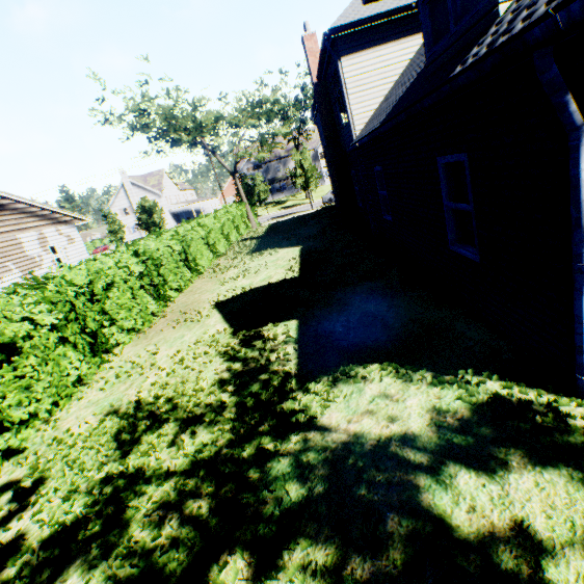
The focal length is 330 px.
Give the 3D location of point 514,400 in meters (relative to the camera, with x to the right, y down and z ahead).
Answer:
(2.29, 1.11, 3.35)

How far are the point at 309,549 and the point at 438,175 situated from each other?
545cm

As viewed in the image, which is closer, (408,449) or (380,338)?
(408,449)

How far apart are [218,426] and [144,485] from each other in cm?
107

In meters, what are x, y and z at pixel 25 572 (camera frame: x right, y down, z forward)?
(-2.53, 2.67, 3.35)

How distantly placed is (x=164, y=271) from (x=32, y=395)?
6.91 metres

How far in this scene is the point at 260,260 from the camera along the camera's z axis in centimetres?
1521

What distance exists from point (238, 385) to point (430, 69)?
608cm

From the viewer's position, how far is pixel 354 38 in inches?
416

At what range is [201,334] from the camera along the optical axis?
8.53m

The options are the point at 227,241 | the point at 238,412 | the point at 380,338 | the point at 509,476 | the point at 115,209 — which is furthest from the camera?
the point at 115,209

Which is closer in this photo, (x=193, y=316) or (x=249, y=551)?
(x=249, y=551)

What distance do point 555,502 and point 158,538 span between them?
3.36m

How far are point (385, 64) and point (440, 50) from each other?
23.9ft

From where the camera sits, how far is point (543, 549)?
2.06 meters

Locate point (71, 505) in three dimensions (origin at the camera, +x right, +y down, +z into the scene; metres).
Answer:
(-2.60, 2.52, 4.11)

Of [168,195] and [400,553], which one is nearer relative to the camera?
[400,553]

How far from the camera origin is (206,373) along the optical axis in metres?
6.47

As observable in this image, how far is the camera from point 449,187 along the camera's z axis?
214 inches

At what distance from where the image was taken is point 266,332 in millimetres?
7493

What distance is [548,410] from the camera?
10.2 feet

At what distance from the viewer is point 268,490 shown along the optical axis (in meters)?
3.05

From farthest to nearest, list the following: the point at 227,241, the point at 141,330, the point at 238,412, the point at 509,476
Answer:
the point at 227,241 > the point at 141,330 > the point at 238,412 > the point at 509,476
